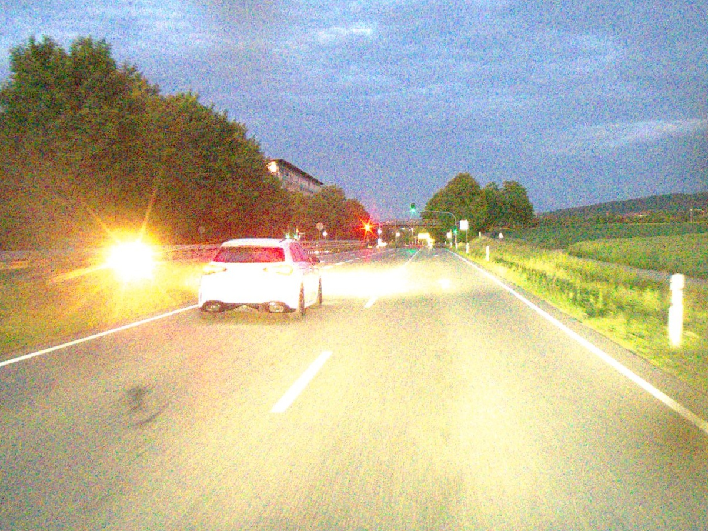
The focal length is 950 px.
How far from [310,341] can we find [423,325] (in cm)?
303

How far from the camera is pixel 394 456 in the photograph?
22.1ft

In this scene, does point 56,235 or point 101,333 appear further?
point 56,235

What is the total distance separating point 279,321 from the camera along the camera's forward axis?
657 inches

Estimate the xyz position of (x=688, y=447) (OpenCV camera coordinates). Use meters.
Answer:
(2.40, 1.25, 6.69)

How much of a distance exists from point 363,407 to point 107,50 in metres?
50.9

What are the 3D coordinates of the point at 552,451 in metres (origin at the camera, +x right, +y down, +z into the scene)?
(1.40, 1.25, 6.63)

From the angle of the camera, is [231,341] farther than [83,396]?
Yes

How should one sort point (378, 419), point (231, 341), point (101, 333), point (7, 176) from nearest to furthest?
point (378, 419)
point (231, 341)
point (101, 333)
point (7, 176)

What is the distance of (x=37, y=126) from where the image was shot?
179 ft

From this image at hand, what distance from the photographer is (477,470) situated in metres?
6.22

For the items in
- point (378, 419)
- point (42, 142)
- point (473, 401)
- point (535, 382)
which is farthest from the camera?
point (42, 142)

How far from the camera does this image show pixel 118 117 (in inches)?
2157

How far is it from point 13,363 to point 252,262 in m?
4.84

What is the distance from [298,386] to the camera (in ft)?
31.5

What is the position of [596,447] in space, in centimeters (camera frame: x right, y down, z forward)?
(177, 127, 685)

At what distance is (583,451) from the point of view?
6.62 m

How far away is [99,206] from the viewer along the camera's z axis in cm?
6342

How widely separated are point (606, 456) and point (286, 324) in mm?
9845

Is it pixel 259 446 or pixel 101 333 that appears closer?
pixel 259 446

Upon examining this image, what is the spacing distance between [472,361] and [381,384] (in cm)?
219

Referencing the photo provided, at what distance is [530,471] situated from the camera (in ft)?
20.1

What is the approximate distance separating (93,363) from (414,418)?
4933 mm
